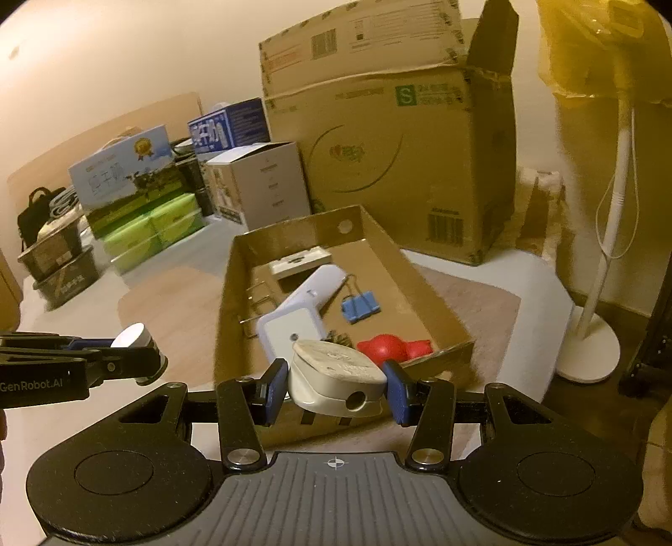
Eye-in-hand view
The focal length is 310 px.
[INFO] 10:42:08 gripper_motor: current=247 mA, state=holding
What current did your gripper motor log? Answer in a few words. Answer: 247 mA
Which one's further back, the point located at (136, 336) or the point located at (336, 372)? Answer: point located at (136, 336)
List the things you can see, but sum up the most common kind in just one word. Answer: Boxes
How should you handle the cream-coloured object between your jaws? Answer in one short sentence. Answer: Grip it firmly but gently so its smooth, rounded shell doesn't slip.
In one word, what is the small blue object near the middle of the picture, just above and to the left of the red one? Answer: Clip
